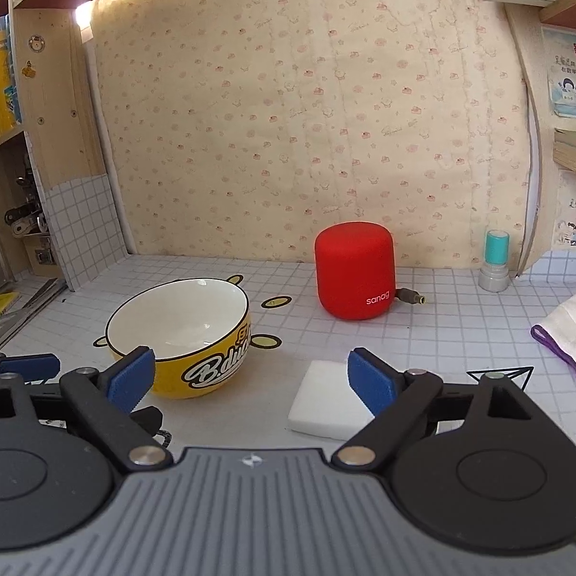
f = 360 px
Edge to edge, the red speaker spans 7.6 cm.
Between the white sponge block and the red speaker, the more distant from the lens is the red speaker.
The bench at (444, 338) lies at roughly 28.6 cm from the camera.
